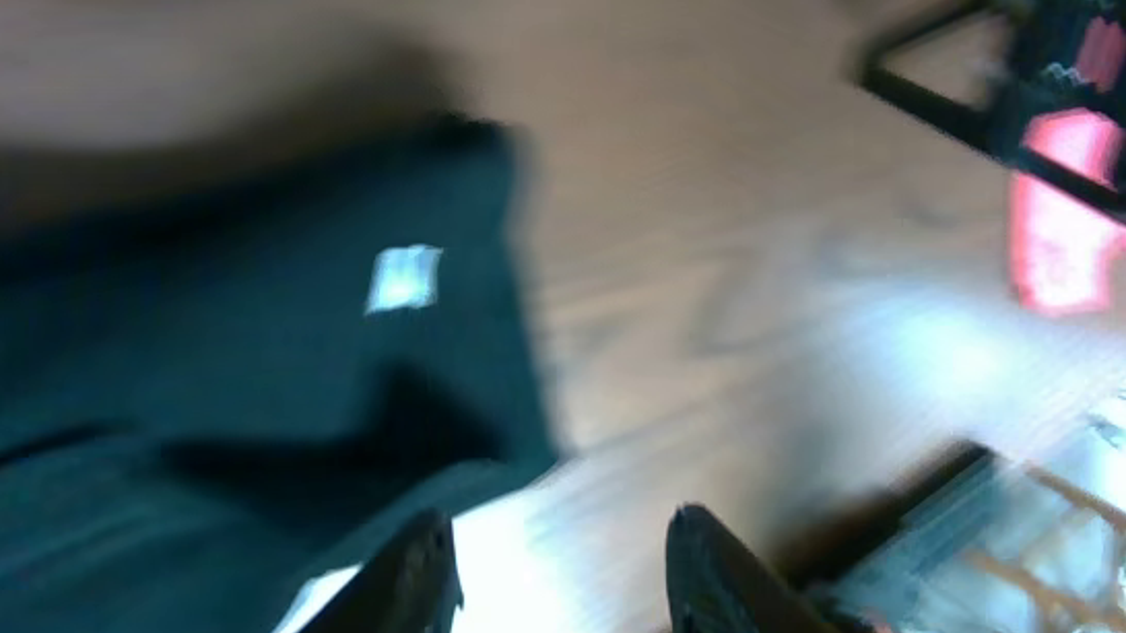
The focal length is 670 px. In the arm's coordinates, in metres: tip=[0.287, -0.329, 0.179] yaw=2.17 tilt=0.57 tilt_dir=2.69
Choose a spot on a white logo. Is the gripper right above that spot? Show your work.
White logo: at (403, 289)
Going straight down, the gripper lands at: (319, 310)
Error right in the image: about 0.032 m
Error up in the image: about 0.006 m
Image right, in the arm's axes = (cos(yaw), sin(yaw)) = (cos(2.17), sin(2.17)) = (-0.564, 0.826)
Image up, in the arm's axes = (-sin(yaw), cos(yaw)) = (-0.826, -0.564)
Move = error right * image right + error up * image up = 0.032 * (-0.564, 0.826) + 0.006 * (-0.826, -0.564) = (-0.023, 0.023) m
Target = tip + move = (0.287, -0.329) + (-0.023, 0.023) = (0.264, -0.306) m
Length of the move = sqrt((-0.023)^2 + 0.023^2) = 0.033 m
Lined up (within 0.02 m)? 0.033 >= 0.02, so no
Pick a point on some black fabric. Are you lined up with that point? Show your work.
Black fabric: at (182, 431)
Going straight down, the gripper lands at: (319, 310)
Error right in the image: about -0.050 m
Error up in the image: about -0.042 m
Image right, in the arm's axes = (cos(yaw), sin(yaw)) = (cos(2.17), sin(2.17)) = (-0.564, 0.826)
Image up, in the arm's axes = (-sin(yaw), cos(yaw)) = (-0.826, -0.564)
Move = error right * image right + error up * image up = -0.050 * (-0.564, 0.826) + (-0.042) * (-0.826, -0.564) = (0.063, -0.018) m
Target = tip + move = (0.287, -0.329) + (0.063, -0.018) = (0.350, -0.347) m
Length of the move = sqrt(0.063^2 + (-0.018)^2) = 0.066 m
Lined up (within 0.02 m)? 0.066 >= 0.02, so no
